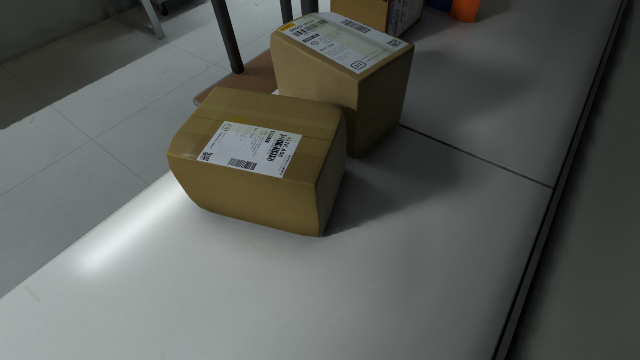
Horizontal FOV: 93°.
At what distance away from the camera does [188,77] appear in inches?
71.24

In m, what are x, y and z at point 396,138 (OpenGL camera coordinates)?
(0.118, 0.064, -0.468)

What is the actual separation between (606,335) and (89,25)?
314.2 centimetres

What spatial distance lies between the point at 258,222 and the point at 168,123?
1.411 meters

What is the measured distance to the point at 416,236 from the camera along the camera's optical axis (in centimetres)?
36.4

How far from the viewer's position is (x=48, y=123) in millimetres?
1607

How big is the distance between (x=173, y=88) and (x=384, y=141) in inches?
65.33

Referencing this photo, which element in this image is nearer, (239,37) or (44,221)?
(44,221)

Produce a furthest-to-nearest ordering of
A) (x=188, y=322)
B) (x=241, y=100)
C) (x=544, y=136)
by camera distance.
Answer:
(x=544, y=136) → (x=241, y=100) → (x=188, y=322)

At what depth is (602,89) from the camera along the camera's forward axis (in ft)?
1.732

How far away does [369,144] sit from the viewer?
0.445 meters

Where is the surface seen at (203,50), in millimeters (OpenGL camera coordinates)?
(-769, 855, -1999)

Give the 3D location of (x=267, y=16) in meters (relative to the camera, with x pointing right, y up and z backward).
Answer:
(-0.392, 1.222, -2.263)

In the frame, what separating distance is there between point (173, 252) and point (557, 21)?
87.5cm

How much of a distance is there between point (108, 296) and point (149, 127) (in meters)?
1.418

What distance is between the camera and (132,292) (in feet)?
1.114

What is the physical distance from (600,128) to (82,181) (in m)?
1.710

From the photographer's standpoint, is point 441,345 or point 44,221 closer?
point 441,345

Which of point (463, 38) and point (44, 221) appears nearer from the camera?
point (463, 38)

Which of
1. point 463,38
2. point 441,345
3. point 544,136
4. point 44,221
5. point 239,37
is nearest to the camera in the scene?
point 441,345

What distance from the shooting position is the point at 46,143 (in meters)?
1.509

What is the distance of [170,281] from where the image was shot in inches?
13.59

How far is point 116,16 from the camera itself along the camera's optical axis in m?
2.336
